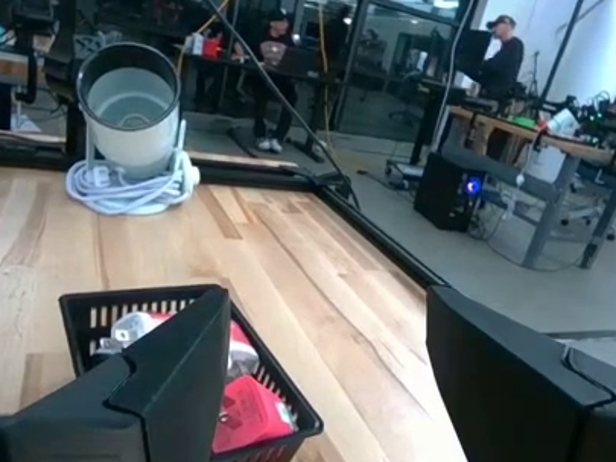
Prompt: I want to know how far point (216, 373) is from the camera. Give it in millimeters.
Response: Relative to the camera, point (216, 373) sits at a depth of 93 millimeters.

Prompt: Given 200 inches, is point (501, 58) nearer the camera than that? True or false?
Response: true

